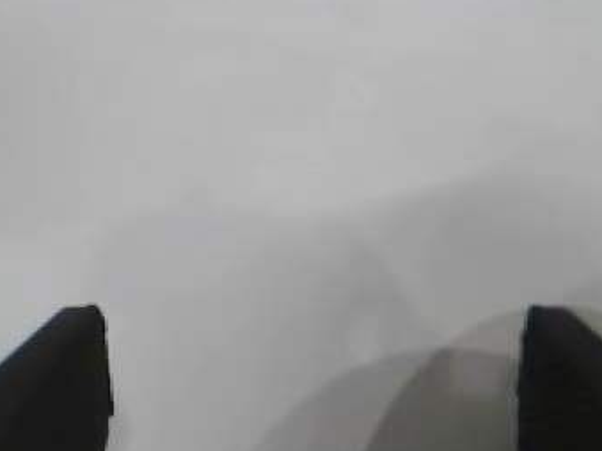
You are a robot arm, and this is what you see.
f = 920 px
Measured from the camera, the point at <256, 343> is 28 cm away.
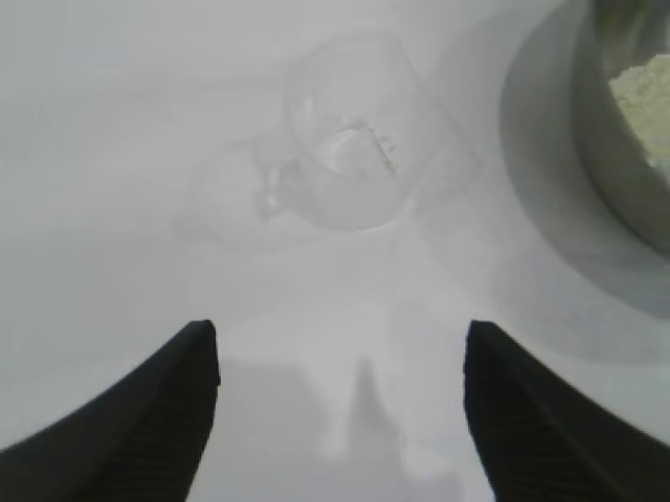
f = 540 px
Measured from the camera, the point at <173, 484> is 10 cm away.
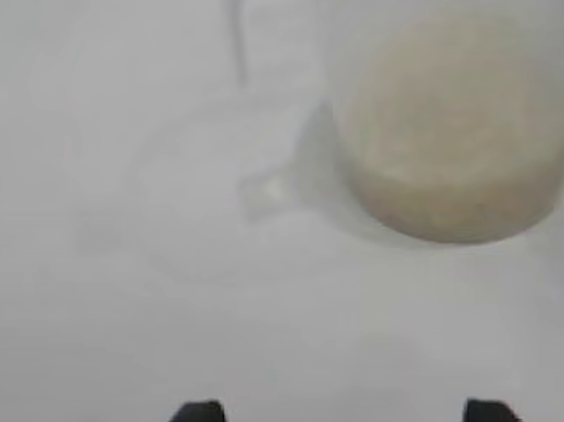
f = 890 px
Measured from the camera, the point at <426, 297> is 20 cm away.
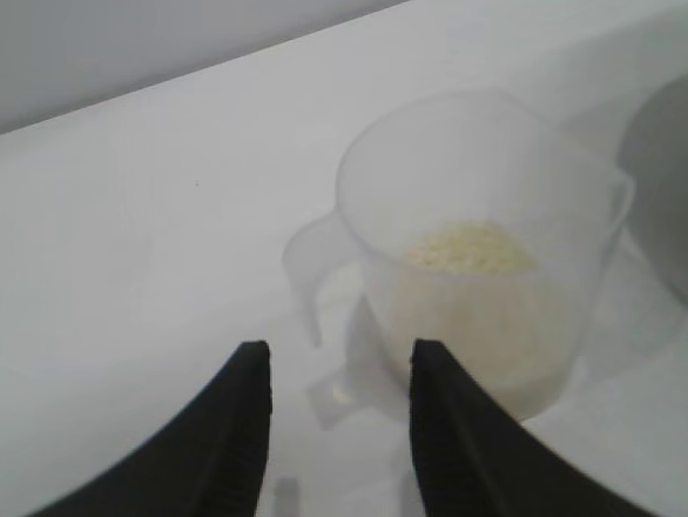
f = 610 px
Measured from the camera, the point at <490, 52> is 31 cm away.
